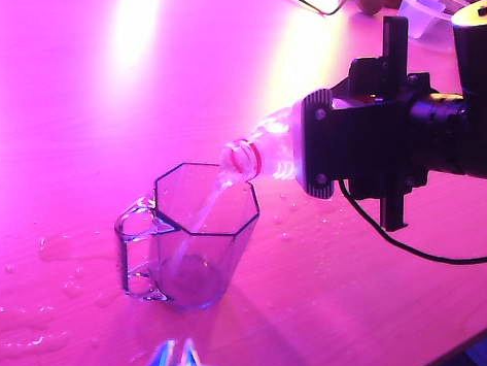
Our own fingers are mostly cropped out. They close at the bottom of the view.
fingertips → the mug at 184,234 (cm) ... 22
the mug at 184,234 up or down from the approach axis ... down
